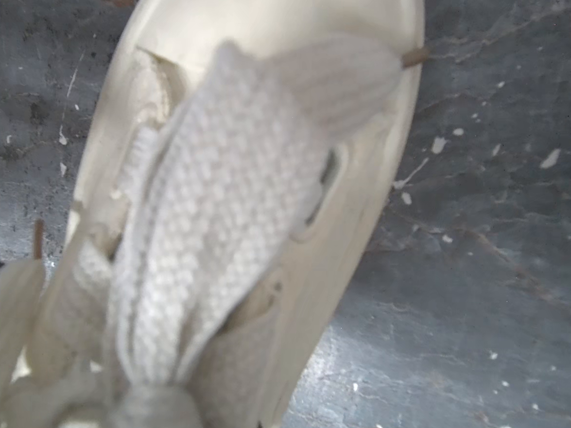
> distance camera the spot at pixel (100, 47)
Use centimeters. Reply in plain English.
Its depth is about 13.0 cm.
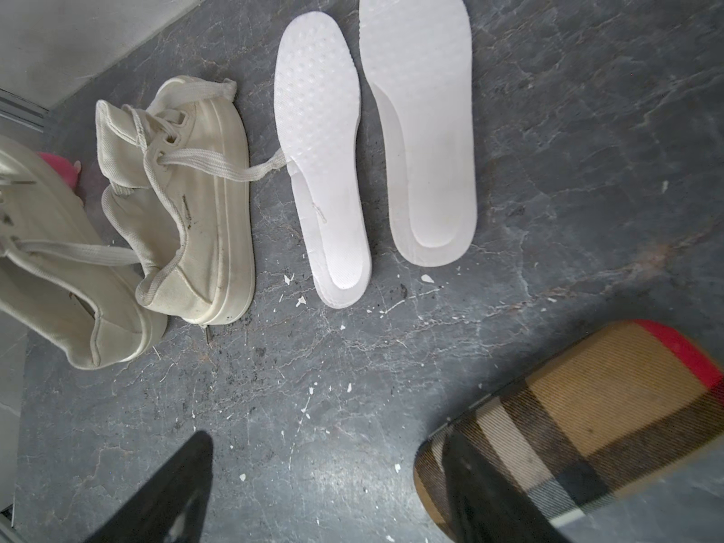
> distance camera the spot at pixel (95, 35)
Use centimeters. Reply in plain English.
Its depth is about 40.4 cm.
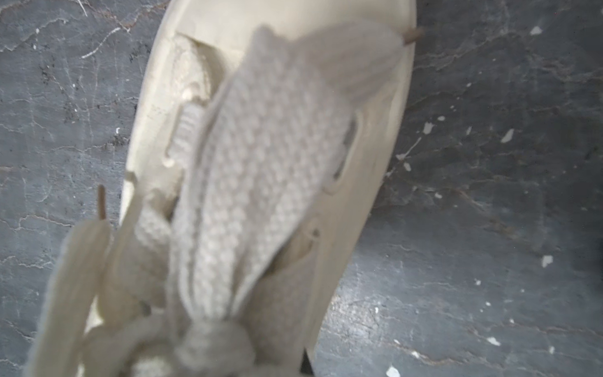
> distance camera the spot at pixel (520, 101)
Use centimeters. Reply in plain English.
Its depth is about 14.2 cm.
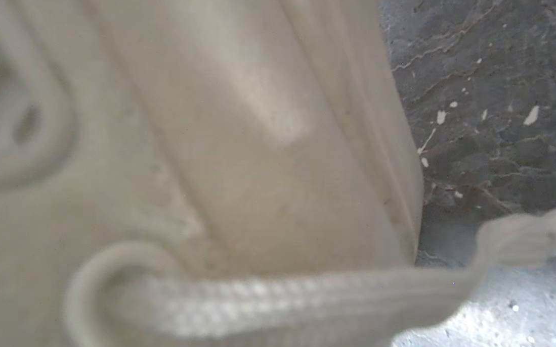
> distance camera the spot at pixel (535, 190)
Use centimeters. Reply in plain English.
Its depth is about 11.3 cm.
